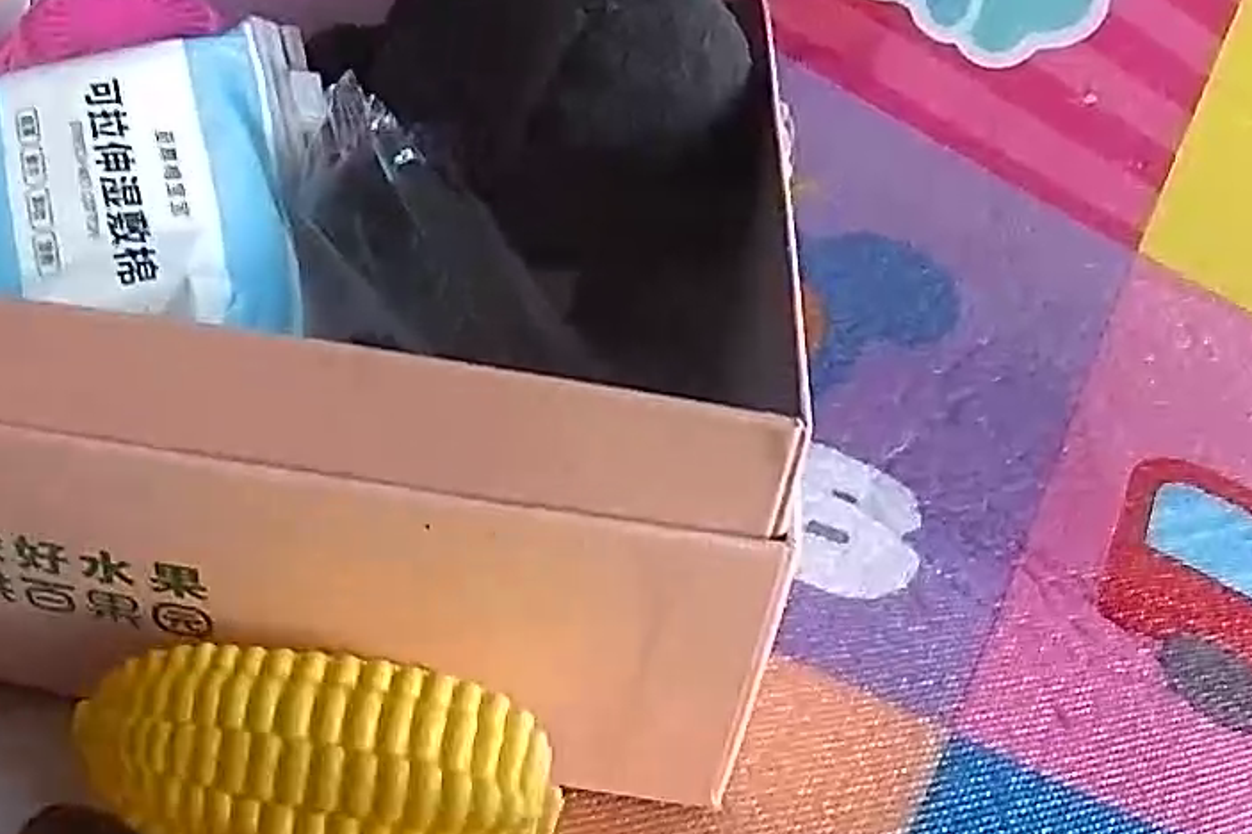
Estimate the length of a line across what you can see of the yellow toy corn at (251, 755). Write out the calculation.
Physical size ≈ 6.7 cm
Endpoints: (72, 720), (558, 817)
Size in pixels = √((558 − 72)² + (817 − 720)²) = 496 px
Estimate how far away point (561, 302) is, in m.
0.24
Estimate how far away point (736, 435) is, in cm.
15.4
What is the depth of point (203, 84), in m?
0.23
